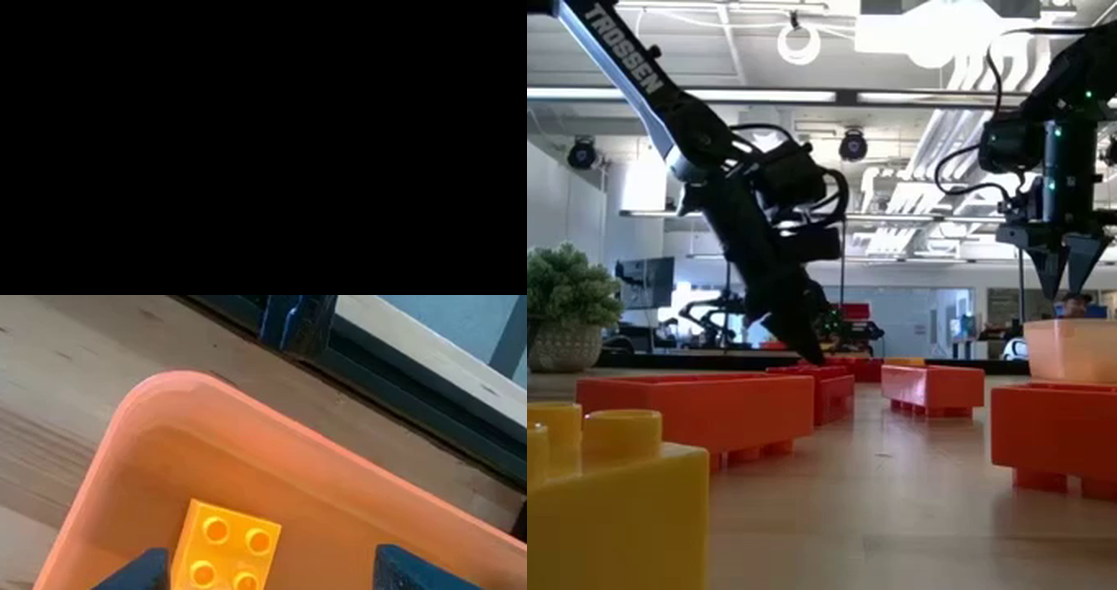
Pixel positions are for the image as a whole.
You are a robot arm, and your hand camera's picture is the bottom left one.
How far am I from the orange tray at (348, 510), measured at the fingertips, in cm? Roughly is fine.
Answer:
roughly 12 cm
